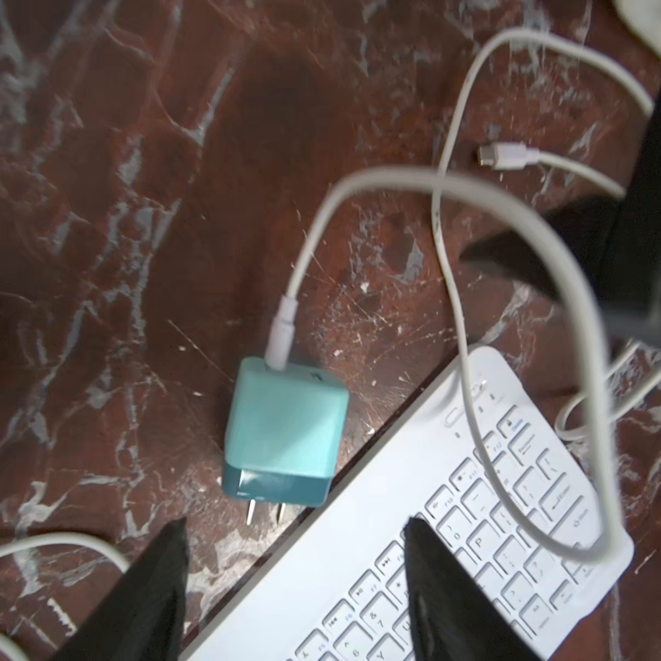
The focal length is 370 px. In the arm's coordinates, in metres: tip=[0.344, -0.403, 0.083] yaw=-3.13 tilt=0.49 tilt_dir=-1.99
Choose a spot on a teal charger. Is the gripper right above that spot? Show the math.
Teal charger: pixel (285, 429)
Going straight down, the gripper lands at: (273, 475)
Gap right in the picture ≈ 0.004 m
Gap up in the picture ≈ 0.016 m
Picture right, in the arm's axes = (cos(yaw), sin(yaw)) = (cos(-3.13), sin(-3.13)) = (-1.000, -0.012)
Picture up, in the arm's axes = (-sin(yaw), cos(yaw)) = (0.012, -1.000)
Move = gap right × picture right + gap up × picture up = 0.004 × (-1.000, -0.012) + 0.016 × (0.012, -1.000) = (-0.004, -0.016) m
Goal = tip + move = (0.344, -0.403) + (-0.004, -0.016) = (0.340, -0.419) m
Distance to move = √((-0.004)² + (-0.016)²) = 0.016 m
Lined up (within 0.02 m)? 0.016 < 0.02, so yes
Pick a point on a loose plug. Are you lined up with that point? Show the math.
Loose plug: pixel (508, 156)
Going straight down, the gripper lands at: (273, 475)
Gap right in the picture ≈ 0.111 m
Gap up in the picture ≈ 0.122 m
Picture right, in the arm's axes = (cos(yaw), sin(yaw)) = (cos(-3.13), sin(-3.13)) = (-1.000, -0.012)
Picture up, in the arm's axes = (-sin(yaw), cos(yaw)) = (0.012, -1.000)
Move = gap right × picture right + gap up × picture up = 0.111 × (-1.000, -0.012) + 0.122 × (0.012, -1.000) = (-0.110, -0.123) m
Goal = tip + move = (0.344, -0.403) + (-0.110, -0.123) = (0.234, -0.526) m
Distance to move = √((-0.110)² + (-0.123)²) = 0.165 m
Lined up (within 0.02 m)? 0.165 ≥ 0.02, so no
